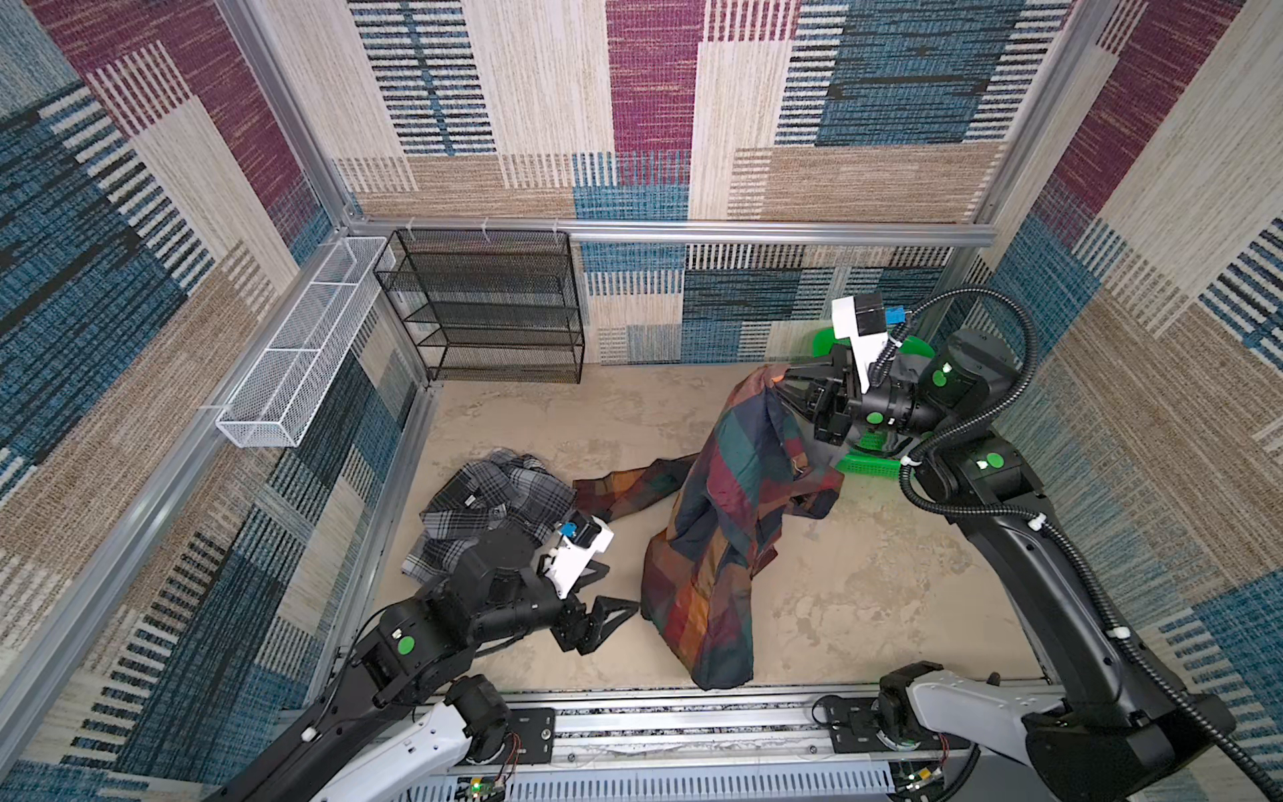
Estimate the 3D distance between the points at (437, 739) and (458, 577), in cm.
26.4
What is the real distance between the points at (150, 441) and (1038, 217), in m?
1.308
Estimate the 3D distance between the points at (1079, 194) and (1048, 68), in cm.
20.8
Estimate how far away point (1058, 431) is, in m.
0.827
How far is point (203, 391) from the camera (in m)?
0.651
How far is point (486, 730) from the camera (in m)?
0.651
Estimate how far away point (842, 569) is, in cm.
91.2
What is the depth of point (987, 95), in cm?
82.1
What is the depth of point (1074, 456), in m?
0.794
